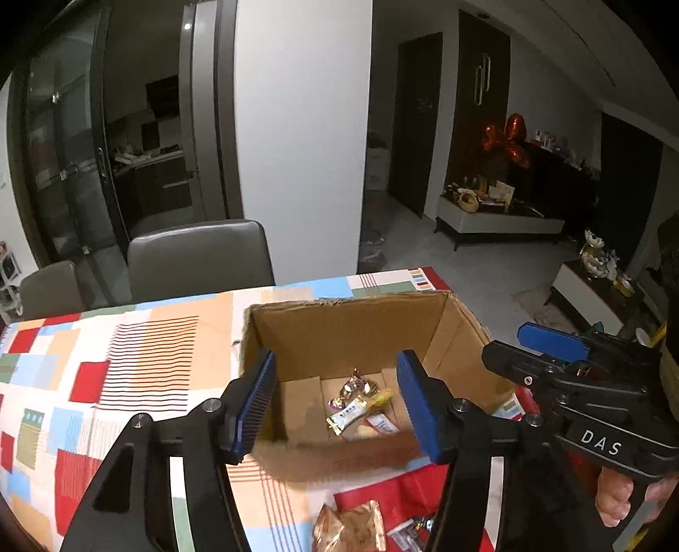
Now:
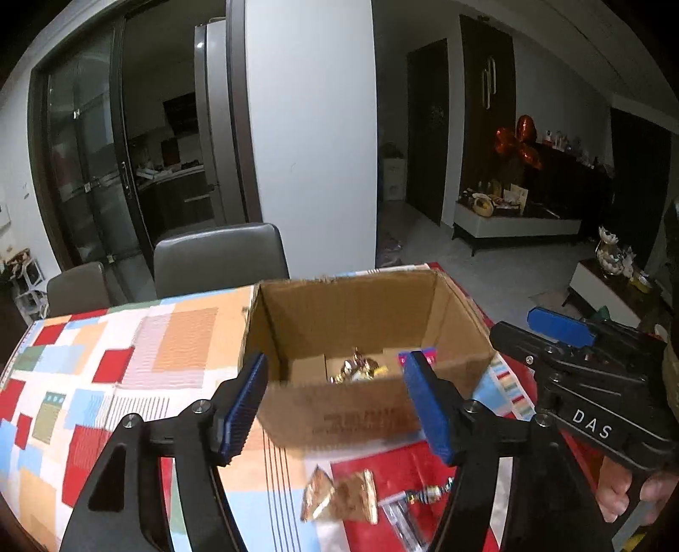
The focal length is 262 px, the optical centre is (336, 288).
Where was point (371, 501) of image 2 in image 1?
[378, 530]
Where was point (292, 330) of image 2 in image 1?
[285, 354]
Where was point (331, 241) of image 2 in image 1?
[313, 234]
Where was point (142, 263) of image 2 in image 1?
[117, 254]
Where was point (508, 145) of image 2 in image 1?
[495, 142]
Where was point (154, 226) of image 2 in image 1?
[131, 214]
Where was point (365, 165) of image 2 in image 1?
[352, 156]
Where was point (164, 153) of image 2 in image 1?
[144, 137]
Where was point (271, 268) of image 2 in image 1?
[255, 268]
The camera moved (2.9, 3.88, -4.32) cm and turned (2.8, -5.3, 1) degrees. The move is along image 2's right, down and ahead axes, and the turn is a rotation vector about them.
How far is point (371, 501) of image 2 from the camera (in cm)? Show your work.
Match in image 1: (378, 530)
Lens distortion: too large to triangulate
Depth ≈ 21.6 cm
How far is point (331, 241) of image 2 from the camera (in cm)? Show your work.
Match in image 1: (313, 234)
Lens distortion: small
Without the rotation = (313, 234) rotated by (-2.8, 5.3, -1) degrees = (337, 248)
Shift in y = 248 − 241 = 7 px, too small to triangulate
Depth ≈ 141.6 cm
